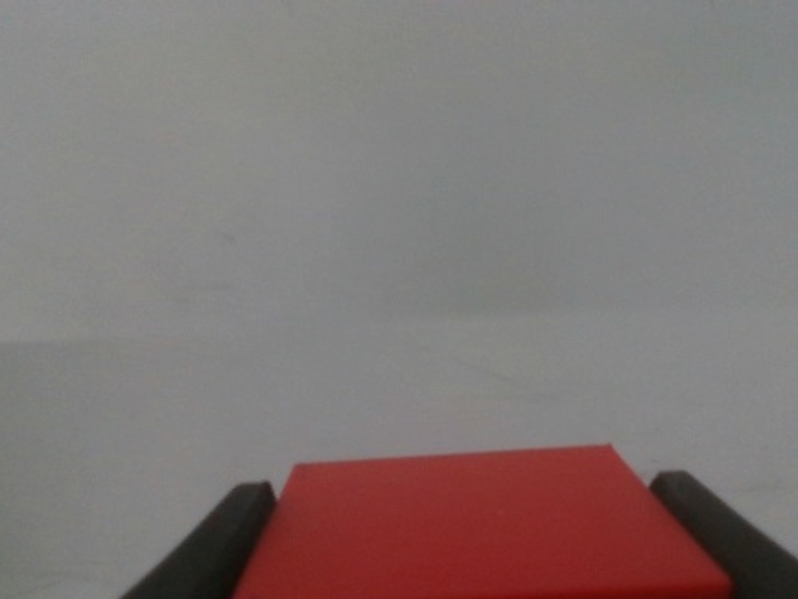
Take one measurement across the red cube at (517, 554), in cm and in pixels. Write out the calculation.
True size ≈ 5.2 cm
Edges: (255, 554), (704, 554)
Apparent size = 704 − 255 = 449 px
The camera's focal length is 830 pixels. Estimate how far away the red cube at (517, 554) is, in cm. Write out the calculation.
Depth = focal length × true size / apparent size = 830 × 5.2 / 449 = 9.6 cm
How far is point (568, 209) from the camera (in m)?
0.22
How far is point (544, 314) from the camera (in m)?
0.22
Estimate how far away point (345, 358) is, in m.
0.22
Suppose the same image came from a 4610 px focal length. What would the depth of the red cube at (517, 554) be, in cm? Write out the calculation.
Depth = focal length × true size / apparent size = 4610 × 5.2 / 449 = 53.4 cm
